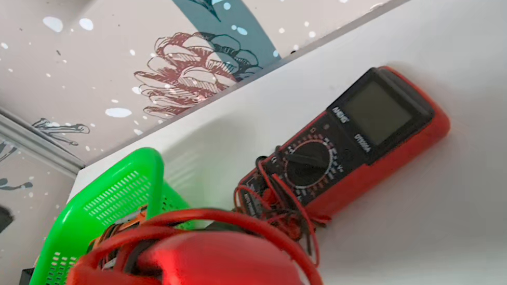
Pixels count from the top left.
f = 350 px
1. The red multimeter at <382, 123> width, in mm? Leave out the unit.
82
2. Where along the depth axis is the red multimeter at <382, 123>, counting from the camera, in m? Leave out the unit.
0.293
